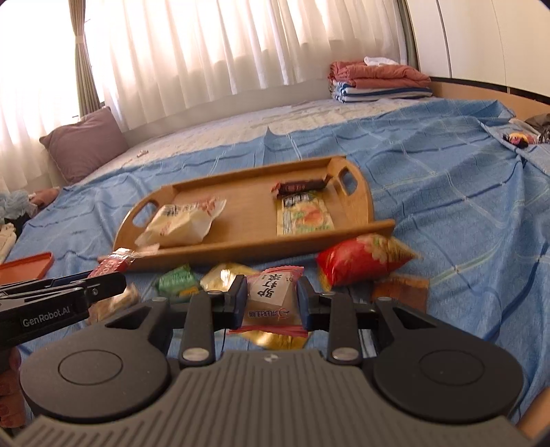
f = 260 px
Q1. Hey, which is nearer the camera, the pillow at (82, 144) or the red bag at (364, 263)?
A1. The red bag

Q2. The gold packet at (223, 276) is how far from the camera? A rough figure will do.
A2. 252 mm

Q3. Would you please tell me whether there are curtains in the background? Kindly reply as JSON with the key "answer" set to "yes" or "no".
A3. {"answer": "yes"}

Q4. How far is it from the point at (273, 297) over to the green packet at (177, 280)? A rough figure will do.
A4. 150 mm

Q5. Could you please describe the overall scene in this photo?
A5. A wooden tray holding a few packaged items sits on a bed with a blue patterned cover, and more packets lie in front of it. Black gripper jaws reach in from the bottom, with a clear and reddish packet between them. Behind are pale curtains, a cushion and a stack of folded fabric.

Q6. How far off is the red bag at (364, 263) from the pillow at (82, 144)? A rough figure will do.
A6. 1679 mm

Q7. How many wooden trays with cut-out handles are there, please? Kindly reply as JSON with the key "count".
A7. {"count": 1}

